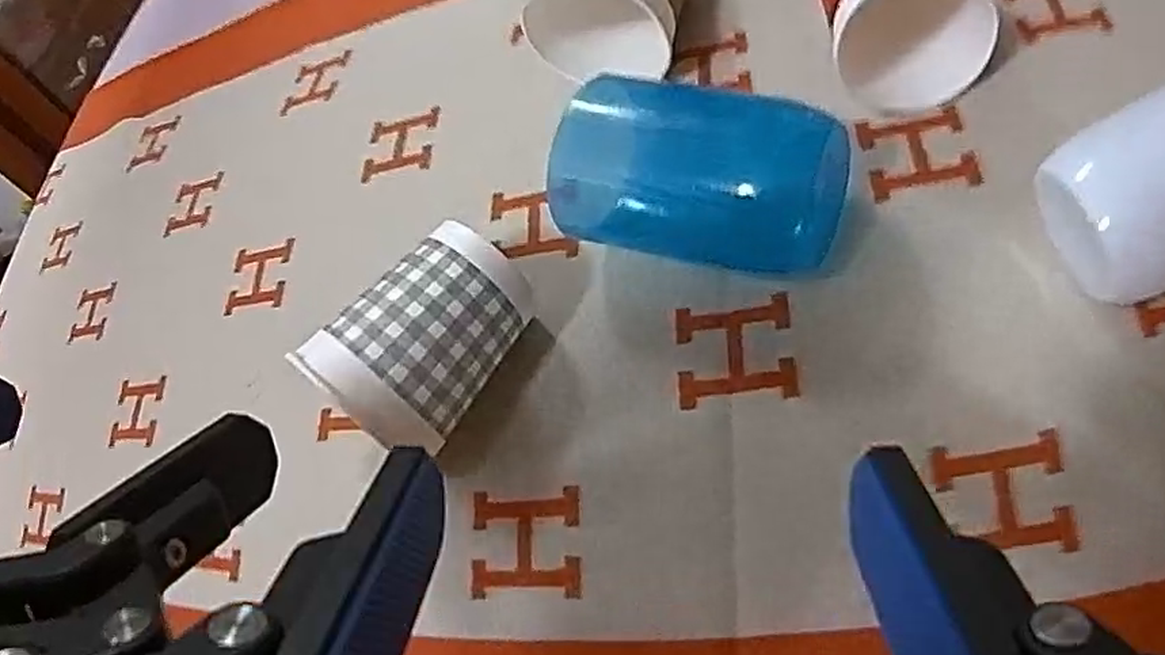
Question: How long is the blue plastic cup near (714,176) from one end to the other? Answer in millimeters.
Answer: 112

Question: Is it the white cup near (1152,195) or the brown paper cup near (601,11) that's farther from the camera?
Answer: brown paper cup

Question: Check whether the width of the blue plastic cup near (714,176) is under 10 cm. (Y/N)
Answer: Y

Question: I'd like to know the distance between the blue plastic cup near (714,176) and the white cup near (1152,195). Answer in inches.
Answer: 6.0

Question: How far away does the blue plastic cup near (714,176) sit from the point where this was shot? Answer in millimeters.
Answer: 296

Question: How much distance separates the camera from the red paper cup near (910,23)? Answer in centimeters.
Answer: 31.8

